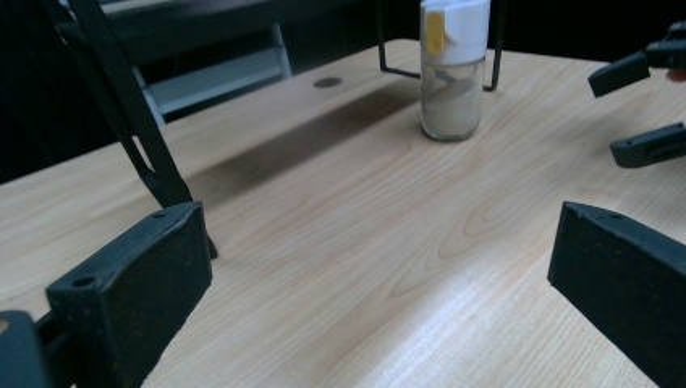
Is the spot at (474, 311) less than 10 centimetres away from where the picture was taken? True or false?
false

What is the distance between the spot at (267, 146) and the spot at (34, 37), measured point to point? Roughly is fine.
163 centimetres

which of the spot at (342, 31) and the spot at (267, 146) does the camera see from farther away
the spot at (342, 31)

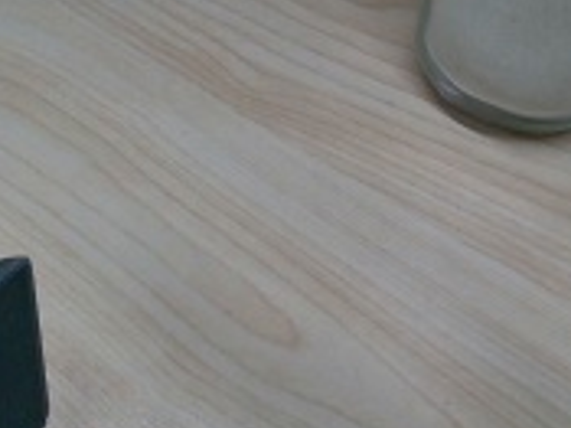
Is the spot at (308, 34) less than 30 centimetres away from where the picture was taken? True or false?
true

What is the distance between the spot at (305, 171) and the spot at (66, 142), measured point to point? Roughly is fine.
4 centimetres

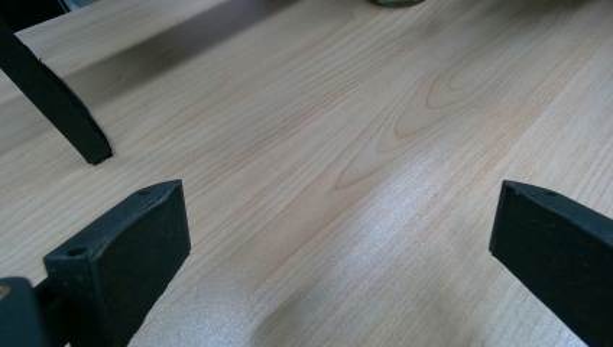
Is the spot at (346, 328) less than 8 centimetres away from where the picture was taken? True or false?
false

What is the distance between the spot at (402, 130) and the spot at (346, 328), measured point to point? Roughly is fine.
14 centimetres

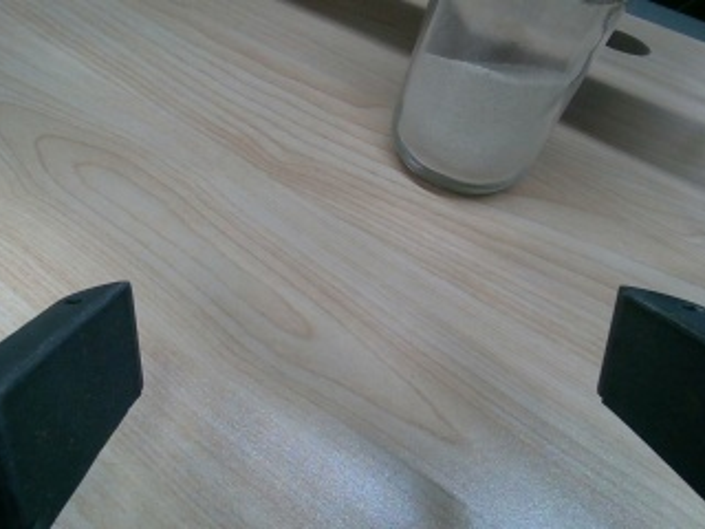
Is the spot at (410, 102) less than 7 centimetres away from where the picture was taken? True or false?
false

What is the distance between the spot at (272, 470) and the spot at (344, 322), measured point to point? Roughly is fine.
4 centimetres

